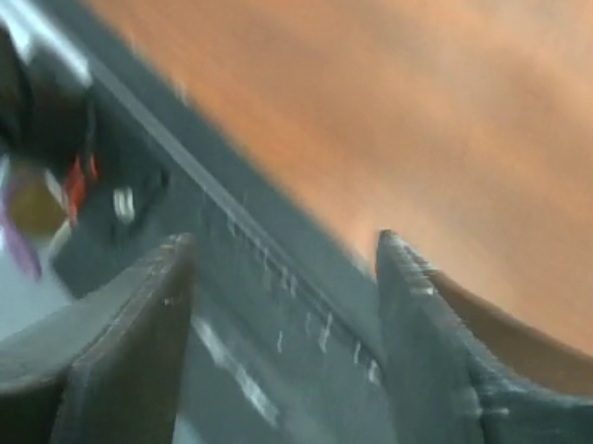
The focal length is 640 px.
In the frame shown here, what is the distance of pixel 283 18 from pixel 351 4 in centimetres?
4.9

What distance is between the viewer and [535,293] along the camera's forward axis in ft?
1.032

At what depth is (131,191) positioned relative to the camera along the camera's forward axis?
0.435 metres

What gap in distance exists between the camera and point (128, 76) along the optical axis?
47.2cm

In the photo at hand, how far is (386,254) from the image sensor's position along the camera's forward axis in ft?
0.430

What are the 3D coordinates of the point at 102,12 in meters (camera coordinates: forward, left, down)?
(0.496, 0.156, -0.169)

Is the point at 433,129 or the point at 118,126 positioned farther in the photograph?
the point at 118,126

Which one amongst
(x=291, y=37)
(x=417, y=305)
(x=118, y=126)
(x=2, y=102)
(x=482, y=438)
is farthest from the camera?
(x=118, y=126)

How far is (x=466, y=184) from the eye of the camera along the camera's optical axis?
13.27 inches

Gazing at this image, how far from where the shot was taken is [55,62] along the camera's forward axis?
0.507 m

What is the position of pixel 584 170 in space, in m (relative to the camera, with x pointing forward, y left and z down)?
(0.310, -0.140, -0.025)

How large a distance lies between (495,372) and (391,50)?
1.054ft

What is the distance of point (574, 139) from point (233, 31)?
0.232m

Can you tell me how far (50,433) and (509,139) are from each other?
305 millimetres

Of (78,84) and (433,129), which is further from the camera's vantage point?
(78,84)

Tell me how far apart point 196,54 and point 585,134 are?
261mm

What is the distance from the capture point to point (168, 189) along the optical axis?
1.408 ft

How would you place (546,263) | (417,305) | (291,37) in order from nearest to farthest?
(417,305) → (546,263) → (291,37)

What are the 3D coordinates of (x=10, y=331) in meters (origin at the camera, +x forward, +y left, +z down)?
(0.484, 0.217, 0.083)

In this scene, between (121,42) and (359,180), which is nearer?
(359,180)

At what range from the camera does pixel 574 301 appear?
0.305 m

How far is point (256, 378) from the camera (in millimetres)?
377

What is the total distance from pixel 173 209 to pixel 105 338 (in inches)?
13.59
